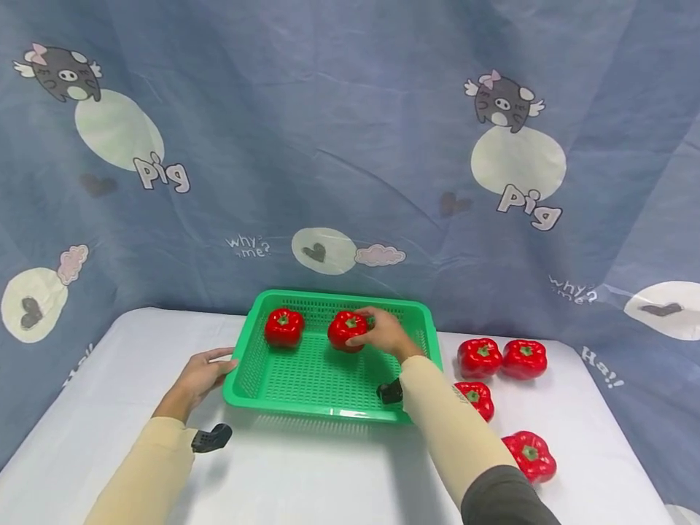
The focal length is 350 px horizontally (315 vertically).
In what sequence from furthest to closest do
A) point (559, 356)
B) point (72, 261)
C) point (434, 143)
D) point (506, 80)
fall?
1. point (559, 356)
2. point (72, 261)
3. point (434, 143)
4. point (506, 80)

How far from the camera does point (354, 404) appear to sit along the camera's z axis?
0.635m

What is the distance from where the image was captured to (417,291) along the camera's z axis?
2.356ft

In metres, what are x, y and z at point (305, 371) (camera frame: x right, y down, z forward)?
(-0.086, 0.234, 0.677)

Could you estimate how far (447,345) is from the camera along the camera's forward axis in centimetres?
75.8

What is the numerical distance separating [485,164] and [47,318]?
0.750 m

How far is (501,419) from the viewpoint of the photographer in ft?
2.102

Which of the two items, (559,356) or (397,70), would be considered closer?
(397,70)

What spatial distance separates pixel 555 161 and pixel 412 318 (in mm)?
378

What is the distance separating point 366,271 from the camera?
27.24 inches

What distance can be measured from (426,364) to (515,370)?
29.2 centimetres

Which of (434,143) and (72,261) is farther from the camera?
(72,261)

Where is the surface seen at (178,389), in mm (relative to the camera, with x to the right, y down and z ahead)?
(-231, 189, 466)

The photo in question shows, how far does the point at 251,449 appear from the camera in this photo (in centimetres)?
56.1

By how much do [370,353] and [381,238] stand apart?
10.52 inches

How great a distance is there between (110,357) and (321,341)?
41.4 cm

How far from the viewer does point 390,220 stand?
0.606 meters

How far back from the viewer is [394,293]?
72.6 cm

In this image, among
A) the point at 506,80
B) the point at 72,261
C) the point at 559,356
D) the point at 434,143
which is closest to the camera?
the point at 506,80

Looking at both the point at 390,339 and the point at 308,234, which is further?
the point at 308,234

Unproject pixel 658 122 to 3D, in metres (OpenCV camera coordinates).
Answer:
(0.388, -0.196, 0.459)

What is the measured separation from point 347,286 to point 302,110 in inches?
15.12

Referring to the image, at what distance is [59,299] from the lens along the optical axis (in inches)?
22.69
